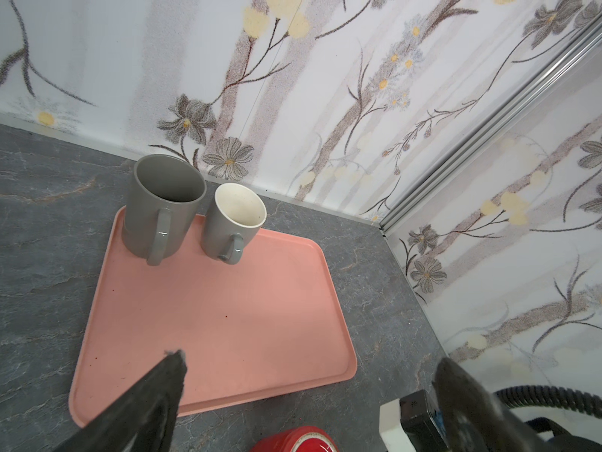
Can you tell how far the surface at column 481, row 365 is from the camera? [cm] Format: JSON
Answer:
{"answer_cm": 63.7}
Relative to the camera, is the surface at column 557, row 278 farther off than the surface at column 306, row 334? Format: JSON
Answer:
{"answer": true}
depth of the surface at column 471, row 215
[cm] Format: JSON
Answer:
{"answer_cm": 70.6}
